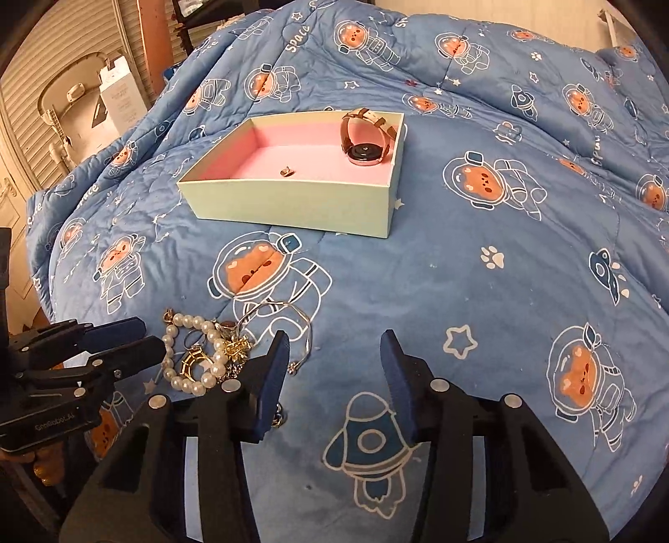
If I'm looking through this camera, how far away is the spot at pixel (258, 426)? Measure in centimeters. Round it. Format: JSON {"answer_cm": 6}
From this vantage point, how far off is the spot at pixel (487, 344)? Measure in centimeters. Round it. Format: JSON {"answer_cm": 13}
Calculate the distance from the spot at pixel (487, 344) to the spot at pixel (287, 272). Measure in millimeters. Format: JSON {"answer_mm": 144}
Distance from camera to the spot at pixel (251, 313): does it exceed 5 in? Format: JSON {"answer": true}
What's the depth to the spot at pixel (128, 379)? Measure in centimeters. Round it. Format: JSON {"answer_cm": 13}
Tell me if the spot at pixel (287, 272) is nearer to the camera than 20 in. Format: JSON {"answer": true}
